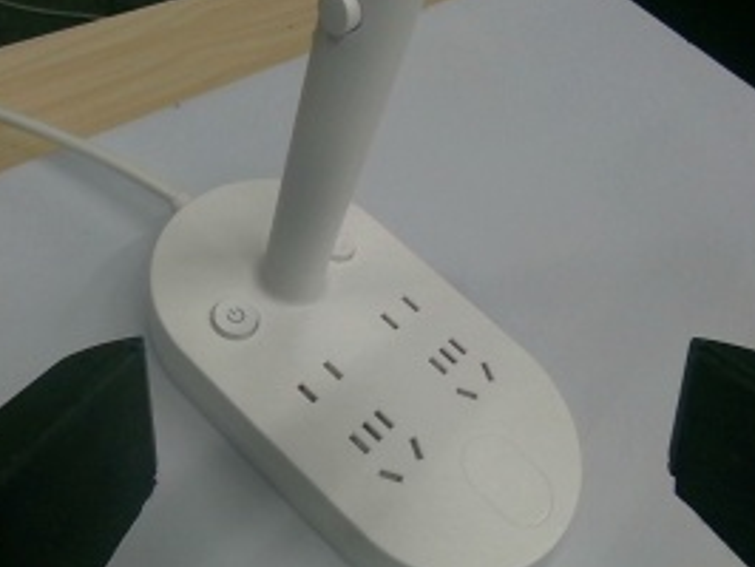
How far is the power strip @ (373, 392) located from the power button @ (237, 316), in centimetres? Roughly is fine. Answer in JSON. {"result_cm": 5}
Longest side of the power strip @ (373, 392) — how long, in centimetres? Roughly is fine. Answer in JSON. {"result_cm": 17}
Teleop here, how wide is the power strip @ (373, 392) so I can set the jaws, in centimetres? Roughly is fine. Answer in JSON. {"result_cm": 10}
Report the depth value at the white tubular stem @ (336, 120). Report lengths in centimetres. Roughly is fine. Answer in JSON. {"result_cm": 16}
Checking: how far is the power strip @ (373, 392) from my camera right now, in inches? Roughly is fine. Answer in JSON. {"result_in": 8}
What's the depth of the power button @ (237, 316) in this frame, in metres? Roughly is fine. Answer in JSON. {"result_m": 0.21}
